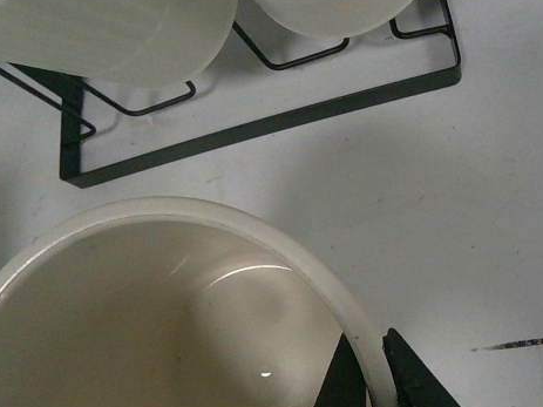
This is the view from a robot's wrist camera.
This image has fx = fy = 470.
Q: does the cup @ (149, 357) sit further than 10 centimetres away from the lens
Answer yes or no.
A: yes
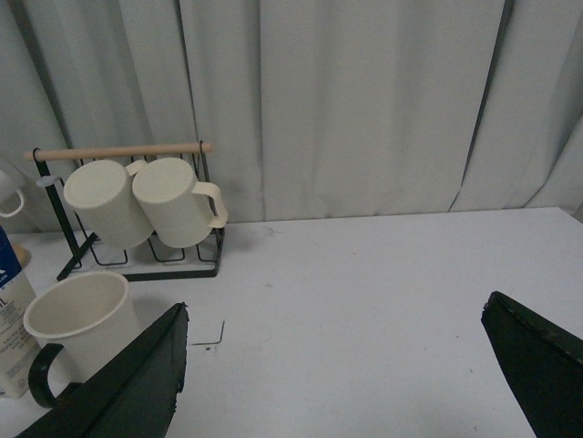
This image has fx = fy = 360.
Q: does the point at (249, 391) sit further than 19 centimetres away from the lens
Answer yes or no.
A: yes
